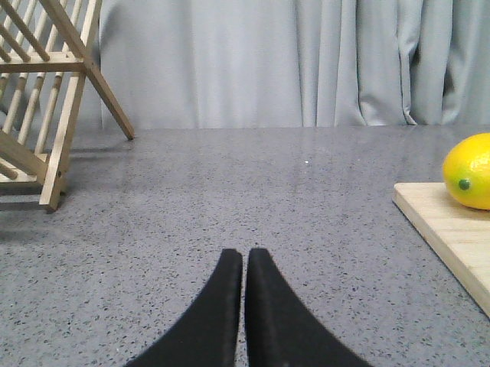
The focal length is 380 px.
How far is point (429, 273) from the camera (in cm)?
27.9
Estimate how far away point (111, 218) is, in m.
0.375
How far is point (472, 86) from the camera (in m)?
0.693
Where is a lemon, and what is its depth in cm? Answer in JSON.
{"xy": [469, 171], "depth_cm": 30.3}
